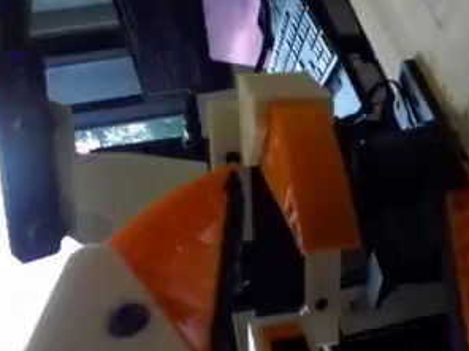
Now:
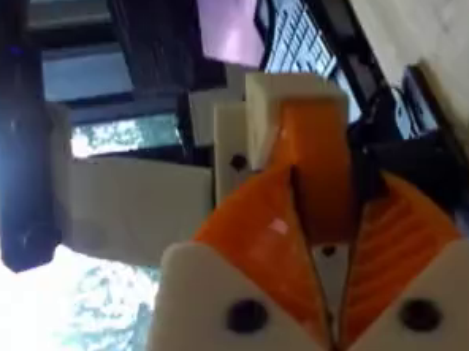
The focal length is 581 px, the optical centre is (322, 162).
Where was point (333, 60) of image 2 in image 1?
[335, 58]
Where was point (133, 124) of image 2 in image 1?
[144, 126]
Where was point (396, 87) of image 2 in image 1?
[394, 81]
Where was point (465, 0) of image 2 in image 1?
out of view
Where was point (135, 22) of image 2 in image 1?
[142, 27]
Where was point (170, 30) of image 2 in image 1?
[177, 34]
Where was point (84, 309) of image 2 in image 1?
hidden
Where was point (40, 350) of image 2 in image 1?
hidden
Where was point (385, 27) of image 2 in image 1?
[384, 24]
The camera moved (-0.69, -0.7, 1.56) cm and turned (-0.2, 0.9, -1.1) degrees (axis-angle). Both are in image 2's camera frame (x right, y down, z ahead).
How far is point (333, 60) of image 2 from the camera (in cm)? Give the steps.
Match in image 1: (335, 58)
Lens distortion: small
Without the rotation = (335, 58) rotated by (0.2, -0.9, 1.1) degrees = (328, 56)
Shift in x = 328 - 333 = -5 px, too small to triangulate
Depth ≈ 70.6 cm
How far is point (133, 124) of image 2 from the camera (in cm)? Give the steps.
Match in image 1: (144, 126)
Lens distortion: small
Without the rotation = (144, 126) rotated by (0.2, -0.9, 1.1) degrees = (135, 120)
Shift in y = 120 - 124 = -4 px, too small to triangulate
Depth ≈ 347.2 cm
